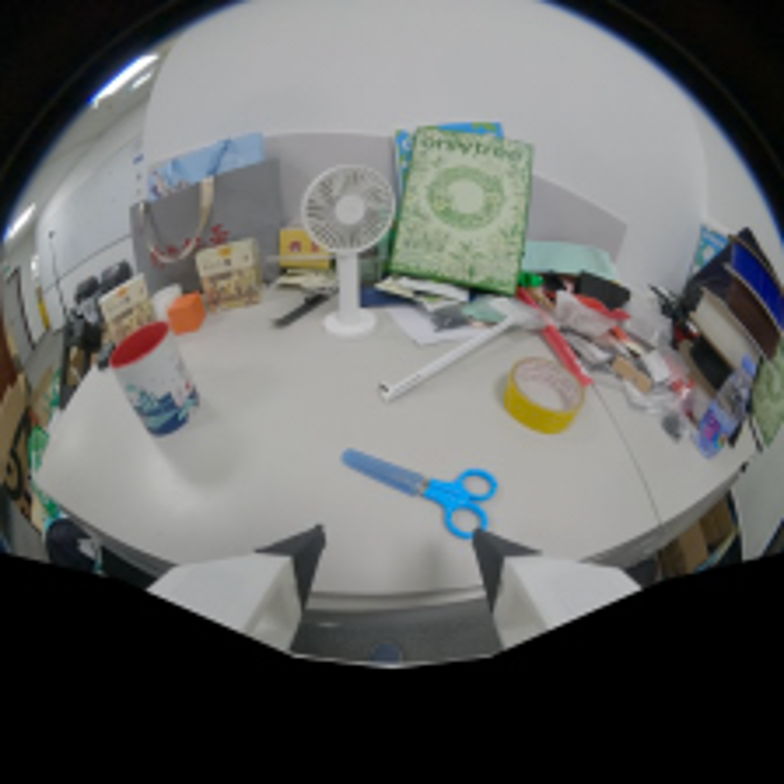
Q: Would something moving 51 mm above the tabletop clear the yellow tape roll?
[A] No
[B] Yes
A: [B]
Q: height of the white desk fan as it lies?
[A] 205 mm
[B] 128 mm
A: [A]
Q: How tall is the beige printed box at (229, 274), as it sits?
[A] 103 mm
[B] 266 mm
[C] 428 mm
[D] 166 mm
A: [A]
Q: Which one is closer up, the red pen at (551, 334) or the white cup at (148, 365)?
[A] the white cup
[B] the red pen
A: [A]
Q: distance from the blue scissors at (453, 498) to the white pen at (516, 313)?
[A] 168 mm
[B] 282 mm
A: [B]
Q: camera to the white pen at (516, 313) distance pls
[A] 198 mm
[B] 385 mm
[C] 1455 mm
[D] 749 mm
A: [B]
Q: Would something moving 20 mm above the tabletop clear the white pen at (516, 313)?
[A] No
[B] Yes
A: [A]
